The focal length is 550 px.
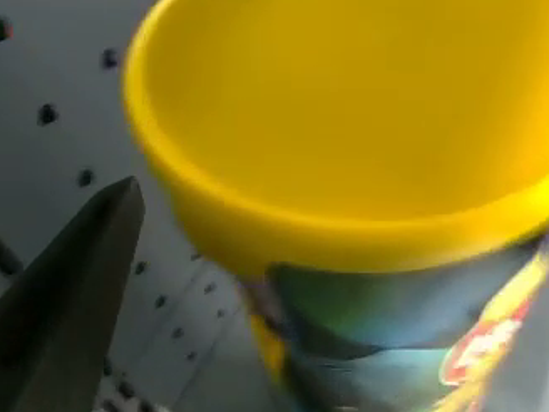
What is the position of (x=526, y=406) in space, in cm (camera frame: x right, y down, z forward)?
(11.3, 9.0, 23.5)

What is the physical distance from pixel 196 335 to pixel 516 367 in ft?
0.494

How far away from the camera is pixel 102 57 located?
171 mm

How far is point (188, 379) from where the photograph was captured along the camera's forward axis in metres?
0.265

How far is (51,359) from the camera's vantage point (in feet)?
0.274

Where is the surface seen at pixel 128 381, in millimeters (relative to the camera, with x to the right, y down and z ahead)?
(-59, 72, 227)

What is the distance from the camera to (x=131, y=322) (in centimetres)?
21.7

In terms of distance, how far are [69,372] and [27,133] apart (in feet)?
0.290

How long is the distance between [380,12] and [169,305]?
0.167 meters

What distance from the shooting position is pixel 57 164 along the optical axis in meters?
0.167

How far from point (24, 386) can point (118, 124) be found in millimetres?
117

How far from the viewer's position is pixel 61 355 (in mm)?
86

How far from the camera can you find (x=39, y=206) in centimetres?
16.4

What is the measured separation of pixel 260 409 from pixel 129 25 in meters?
0.176

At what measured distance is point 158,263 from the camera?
21.9 centimetres

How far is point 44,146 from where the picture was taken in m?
0.161

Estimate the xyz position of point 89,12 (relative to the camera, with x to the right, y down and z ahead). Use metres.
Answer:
(-0.052, -0.054, 0.162)

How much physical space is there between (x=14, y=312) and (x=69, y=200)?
8.9 cm
